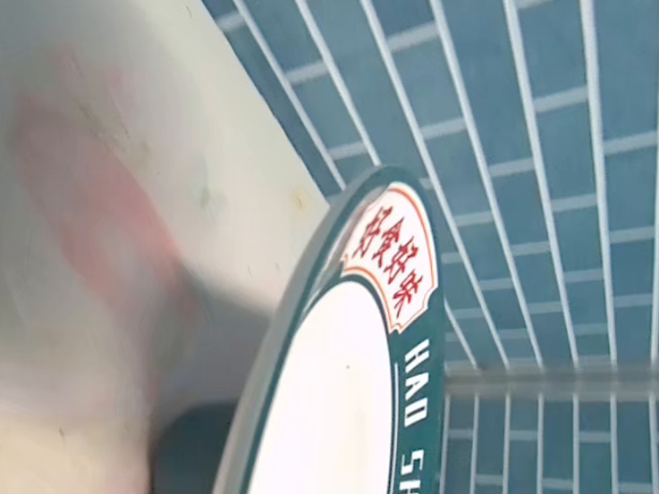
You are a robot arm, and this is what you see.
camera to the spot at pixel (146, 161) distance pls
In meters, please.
0.355 meters

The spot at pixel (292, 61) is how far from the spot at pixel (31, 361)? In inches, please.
13.0 inches

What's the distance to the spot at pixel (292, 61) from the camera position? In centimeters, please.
51.1 centimeters

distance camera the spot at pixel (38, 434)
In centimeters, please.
25.1 centimeters

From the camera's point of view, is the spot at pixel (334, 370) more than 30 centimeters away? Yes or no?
No

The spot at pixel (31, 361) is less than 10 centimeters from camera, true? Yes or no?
No

